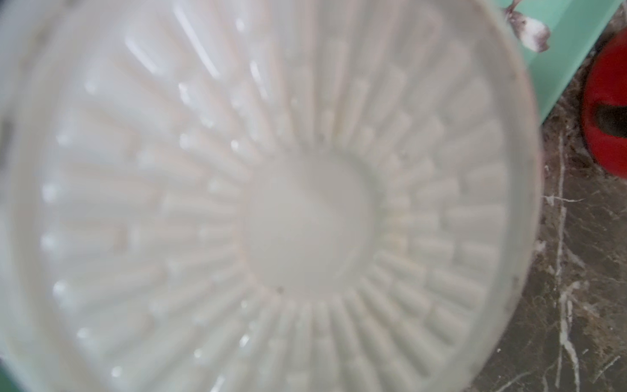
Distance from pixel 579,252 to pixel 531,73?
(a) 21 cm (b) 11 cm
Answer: b
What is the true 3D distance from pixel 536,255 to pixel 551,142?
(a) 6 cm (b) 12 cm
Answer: a
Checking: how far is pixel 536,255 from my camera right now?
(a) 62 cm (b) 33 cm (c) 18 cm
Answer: c
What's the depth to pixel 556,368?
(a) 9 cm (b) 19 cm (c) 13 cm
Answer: b
